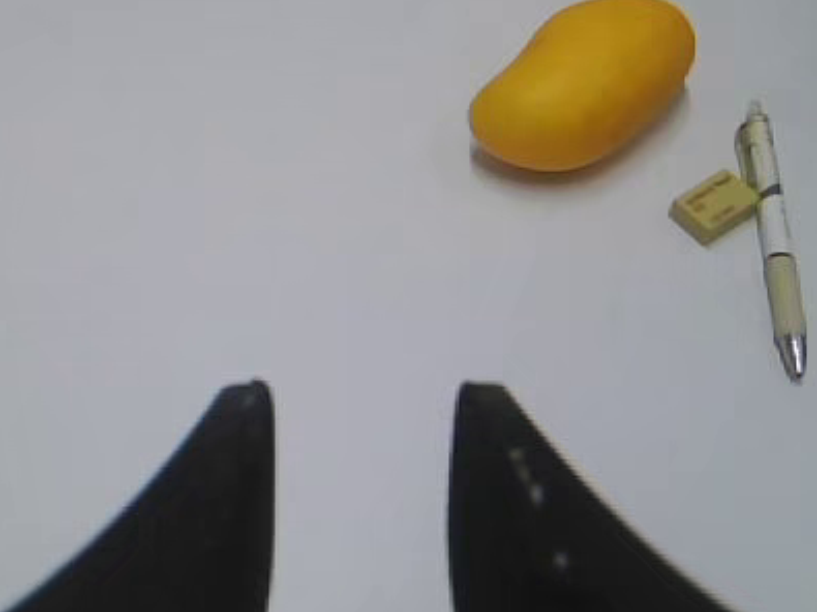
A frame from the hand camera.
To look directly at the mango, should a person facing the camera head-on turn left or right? left
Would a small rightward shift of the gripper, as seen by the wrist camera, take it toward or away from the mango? toward
